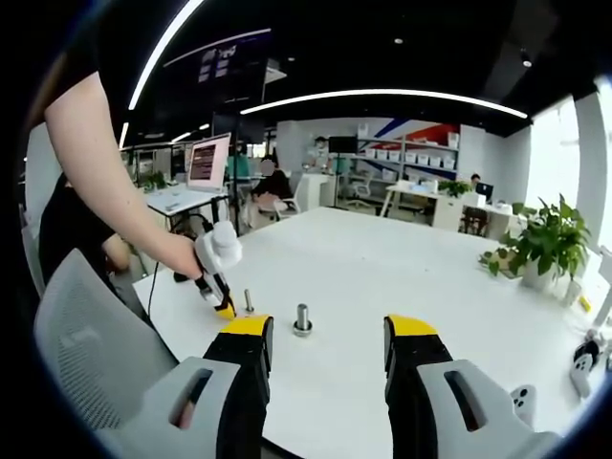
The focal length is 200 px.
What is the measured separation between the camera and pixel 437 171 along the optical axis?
4258 millimetres

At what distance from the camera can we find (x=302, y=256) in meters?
0.648

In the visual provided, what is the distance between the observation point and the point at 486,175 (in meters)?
3.600

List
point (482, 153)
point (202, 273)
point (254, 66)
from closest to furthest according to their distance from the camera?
point (202, 273) < point (254, 66) < point (482, 153)

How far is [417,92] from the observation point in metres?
2.790

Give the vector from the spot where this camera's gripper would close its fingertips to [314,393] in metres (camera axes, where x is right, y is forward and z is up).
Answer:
(-0.023, 0.093, -0.184)

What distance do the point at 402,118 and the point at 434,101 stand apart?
3.474ft

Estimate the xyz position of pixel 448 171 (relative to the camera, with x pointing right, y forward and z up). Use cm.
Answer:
(309.6, 409.6, 138.8)

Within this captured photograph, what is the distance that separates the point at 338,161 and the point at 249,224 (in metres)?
2.319

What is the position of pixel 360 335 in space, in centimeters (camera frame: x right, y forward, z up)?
(7.2, 34.1, -20.2)

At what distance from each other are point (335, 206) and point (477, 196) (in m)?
2.806

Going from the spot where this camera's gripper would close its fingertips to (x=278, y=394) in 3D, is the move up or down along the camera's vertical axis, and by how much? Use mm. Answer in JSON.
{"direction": "down", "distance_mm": 184}

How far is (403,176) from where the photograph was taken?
474.1cm

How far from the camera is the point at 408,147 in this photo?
4552 mm

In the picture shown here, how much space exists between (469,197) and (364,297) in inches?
112.94

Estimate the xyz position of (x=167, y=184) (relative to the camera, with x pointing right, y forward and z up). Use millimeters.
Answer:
(-2357, 2372, 679)

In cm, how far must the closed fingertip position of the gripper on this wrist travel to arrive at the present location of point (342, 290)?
37.1

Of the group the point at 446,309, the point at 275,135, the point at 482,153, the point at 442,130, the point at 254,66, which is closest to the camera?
the point at 446,309

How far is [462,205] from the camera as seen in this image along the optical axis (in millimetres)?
2324

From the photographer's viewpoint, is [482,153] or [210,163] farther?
[482,153]

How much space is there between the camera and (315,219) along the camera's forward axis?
1061mm

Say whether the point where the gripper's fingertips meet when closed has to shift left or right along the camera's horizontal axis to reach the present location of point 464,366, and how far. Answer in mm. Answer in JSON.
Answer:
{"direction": "right", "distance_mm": 41}

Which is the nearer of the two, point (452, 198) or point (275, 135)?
point (452, 198)

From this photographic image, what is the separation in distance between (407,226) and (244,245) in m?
0.826

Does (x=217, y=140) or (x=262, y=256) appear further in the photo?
(x=217, y=140)

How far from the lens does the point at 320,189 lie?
4.122 m

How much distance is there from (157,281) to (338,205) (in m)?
4.116
